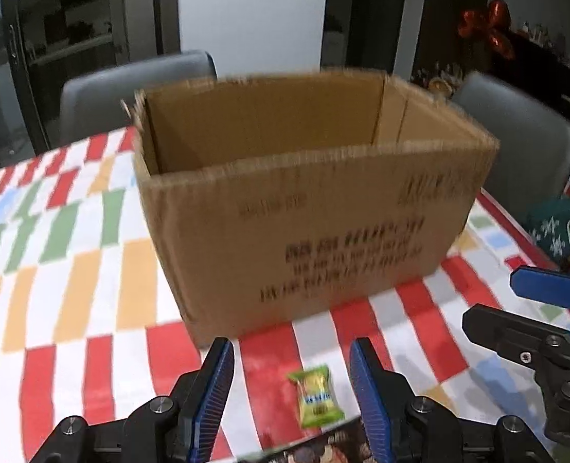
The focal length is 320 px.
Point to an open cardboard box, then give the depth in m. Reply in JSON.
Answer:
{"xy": [310, 204], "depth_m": 0.159}

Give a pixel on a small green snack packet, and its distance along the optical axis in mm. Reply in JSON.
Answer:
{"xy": [314, 396], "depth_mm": 187}

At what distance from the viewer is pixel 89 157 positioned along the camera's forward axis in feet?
1.49

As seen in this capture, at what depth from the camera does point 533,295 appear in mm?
135

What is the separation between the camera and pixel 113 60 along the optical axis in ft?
8.08

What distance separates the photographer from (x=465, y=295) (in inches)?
10.55

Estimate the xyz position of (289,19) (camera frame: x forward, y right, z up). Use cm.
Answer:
(110.9, 1.5, 89.1)

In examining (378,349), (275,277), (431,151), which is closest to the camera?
(431,151)

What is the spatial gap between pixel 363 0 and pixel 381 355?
11.462ft

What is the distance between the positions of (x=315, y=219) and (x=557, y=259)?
0.61 meters

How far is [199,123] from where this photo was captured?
0.25 metres

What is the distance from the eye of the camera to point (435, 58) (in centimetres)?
207.9

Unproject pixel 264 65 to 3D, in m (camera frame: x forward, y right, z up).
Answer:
(1.228, -0.089, 0.718)

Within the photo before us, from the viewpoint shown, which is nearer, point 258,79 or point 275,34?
point 258,79

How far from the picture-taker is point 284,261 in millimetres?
182

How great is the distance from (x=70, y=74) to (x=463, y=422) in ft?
11.79

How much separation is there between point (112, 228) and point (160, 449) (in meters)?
0.32

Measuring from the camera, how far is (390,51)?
238.6cm

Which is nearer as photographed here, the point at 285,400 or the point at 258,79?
the point at 285,400
